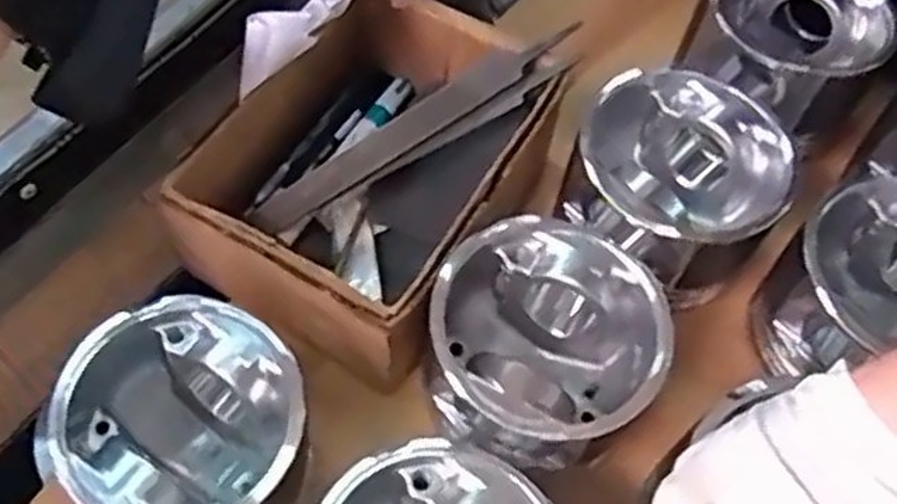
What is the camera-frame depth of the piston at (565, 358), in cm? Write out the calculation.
Edge pixels: (550, 218), (550, 470)
Physical span across the line of sight ≈ 12.9 cm
Span in pixels = 470 − 218 = 252 px
Focal length ≈ 900 px
Distance from the camera = focal length × physical span / span in pixels = 900 × 12.9 / 252 = 46.1 cm
